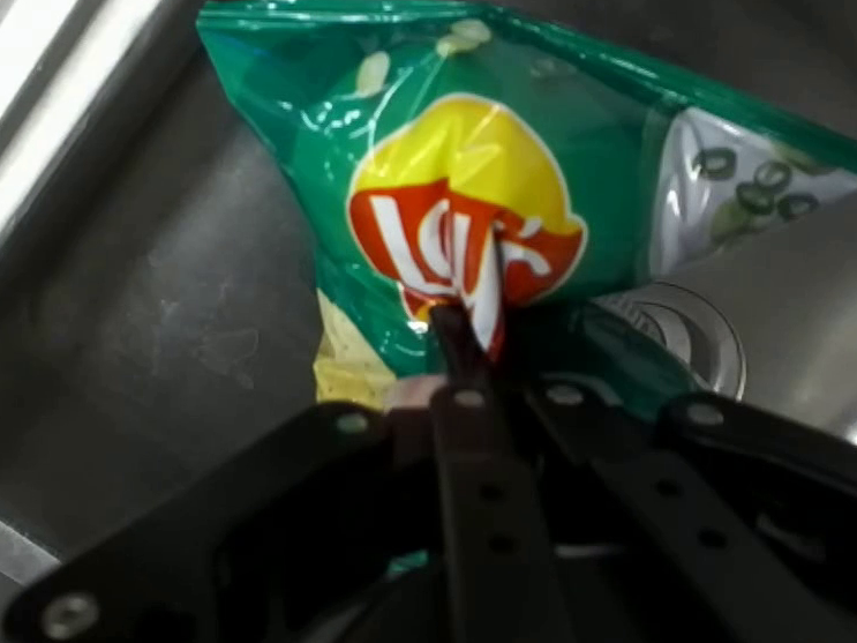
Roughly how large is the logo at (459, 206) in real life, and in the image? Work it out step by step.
True size ≈ 3.8 cm
Edges: (400, 129), (531, 301)
Apparent size = √((531 - 400)² + (301 - 129)²) = 216 px
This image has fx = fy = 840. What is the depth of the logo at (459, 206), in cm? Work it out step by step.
Distance = focal length · true size / apparent size = 840 · 3.8 / 216 = 14.8 cm
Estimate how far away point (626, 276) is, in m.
0.149
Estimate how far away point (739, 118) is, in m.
0.138
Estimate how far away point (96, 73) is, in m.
0.275
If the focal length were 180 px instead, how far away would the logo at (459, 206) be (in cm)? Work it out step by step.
Distance = focal length · true size / apparent size = 180 · 3.8 / 216 = 3.2 cm
